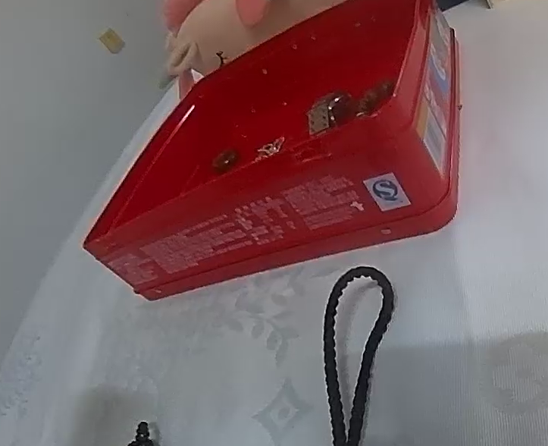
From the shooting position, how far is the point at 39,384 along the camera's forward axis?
40.6cm

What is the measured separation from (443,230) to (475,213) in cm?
1.8

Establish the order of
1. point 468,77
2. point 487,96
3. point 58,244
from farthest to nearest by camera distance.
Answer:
point 58,244 > point 468,77 > point 487,96

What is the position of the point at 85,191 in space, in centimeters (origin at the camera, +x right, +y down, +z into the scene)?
(-59.3, -12.4, 139.4)

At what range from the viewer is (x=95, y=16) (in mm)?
1526

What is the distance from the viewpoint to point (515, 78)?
26.6 centimetres

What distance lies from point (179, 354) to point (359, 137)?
170 mm

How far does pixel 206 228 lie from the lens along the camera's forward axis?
0.264 m

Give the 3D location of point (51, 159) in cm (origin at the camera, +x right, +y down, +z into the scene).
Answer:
(-67.6, -22.7, 131.2)

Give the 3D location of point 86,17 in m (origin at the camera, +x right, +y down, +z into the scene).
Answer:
(-0.683, -0.782, 1.491)

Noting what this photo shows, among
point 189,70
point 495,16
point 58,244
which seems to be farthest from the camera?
point 58,244

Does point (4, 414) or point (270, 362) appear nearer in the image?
point (270, 362)

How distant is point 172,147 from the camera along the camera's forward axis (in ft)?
1.388

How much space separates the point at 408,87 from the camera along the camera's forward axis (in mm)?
196

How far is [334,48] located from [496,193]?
0.246 metres

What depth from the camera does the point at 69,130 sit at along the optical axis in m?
1.381

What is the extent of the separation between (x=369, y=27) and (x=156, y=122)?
1.696ft

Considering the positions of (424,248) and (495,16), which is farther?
(495,16)

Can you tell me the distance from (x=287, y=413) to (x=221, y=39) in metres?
0.441

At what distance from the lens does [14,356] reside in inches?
20.80

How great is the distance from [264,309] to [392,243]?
7.9 centimetres

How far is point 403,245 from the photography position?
8.67 inches
